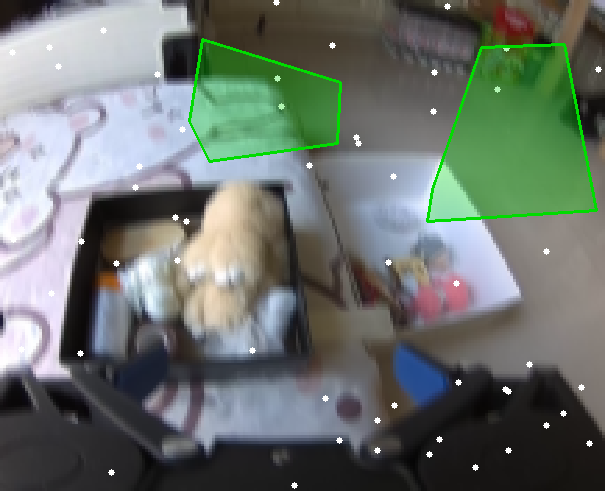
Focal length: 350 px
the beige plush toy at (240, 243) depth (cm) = 28.3
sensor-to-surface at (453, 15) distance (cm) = 110.2
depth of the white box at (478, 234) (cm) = 53.2
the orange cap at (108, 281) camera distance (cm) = 28.1
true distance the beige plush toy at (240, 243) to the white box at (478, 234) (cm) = 42.8
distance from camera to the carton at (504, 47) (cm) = 118.7
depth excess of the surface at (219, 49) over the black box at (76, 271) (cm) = 84.8
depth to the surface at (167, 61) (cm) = 55.0
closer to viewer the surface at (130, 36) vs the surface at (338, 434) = surface at (338, 434)
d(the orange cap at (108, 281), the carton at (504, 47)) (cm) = 169.8
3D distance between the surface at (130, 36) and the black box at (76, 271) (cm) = 47.2
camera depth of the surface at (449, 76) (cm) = 122.2
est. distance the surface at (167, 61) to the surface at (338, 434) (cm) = 64.6
